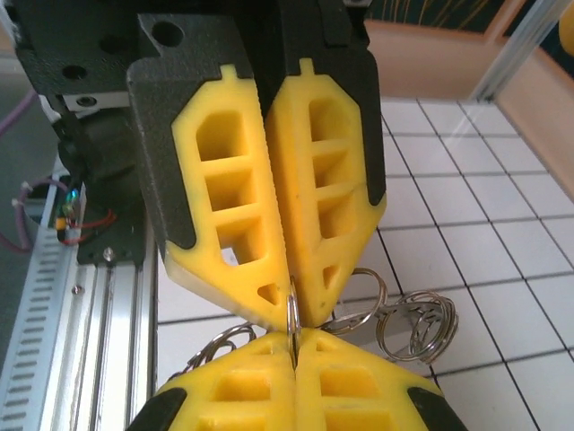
- between the point at column 435, row 79 and the point at column 100, row 386 which is further from camera
- the point at column 435, row 79
- Please tell me the depth of the point at column 60, row 354 as seen from the camera. I need it in inches.
- 13.5 inches
- Depth of the point at column 177, row 80 from the viewer? I need it in inches.
- 2.8 inches
- Give an estimate of the distance between the point at column 177, row 80 and the point at column 100, row 386. I need it in inches.
- 14.1 inches
- Would you say the point at column 100, row 260 or the point at column 428, row 105 is farther from the camera?
- the point at column 428, row 105
- Say the depth of the point at column 31, row 218. I need it in inches.
- 16.6 inches
